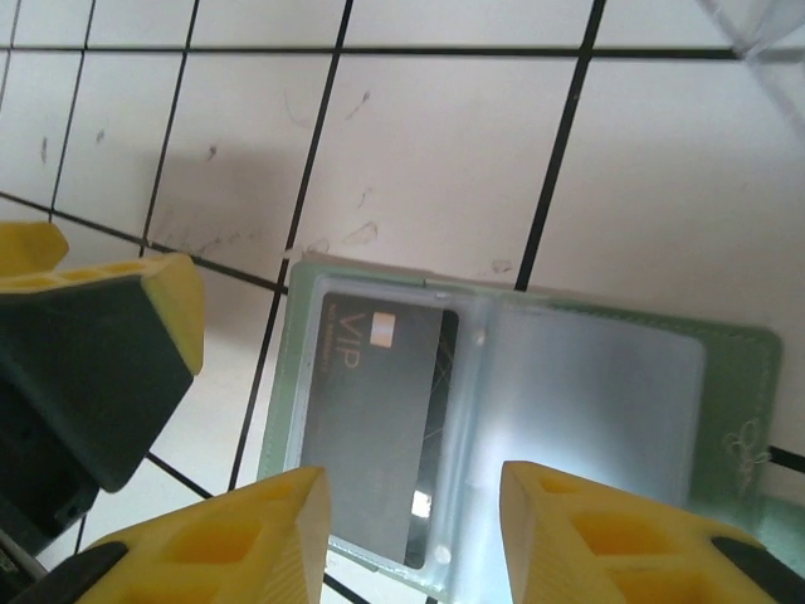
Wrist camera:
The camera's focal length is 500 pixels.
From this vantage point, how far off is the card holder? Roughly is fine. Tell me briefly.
Roughly 13 centimetres.

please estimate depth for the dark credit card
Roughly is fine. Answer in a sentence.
Its depth is about 18 centimetres.

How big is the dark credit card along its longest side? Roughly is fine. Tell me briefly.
9 centimetres end to end.

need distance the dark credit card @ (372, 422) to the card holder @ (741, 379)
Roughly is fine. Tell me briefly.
Estimated: 11 centimetres.

